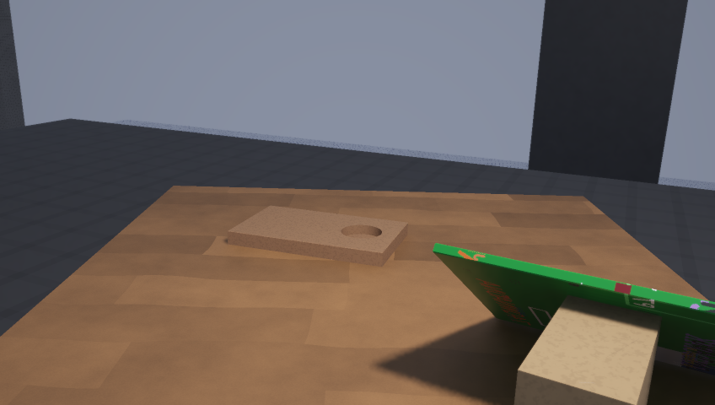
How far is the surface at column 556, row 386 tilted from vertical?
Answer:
1 deg
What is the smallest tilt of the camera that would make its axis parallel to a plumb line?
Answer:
74 deg
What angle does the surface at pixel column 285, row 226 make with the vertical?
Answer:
90 deg
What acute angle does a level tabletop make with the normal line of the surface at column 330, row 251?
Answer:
0 deg
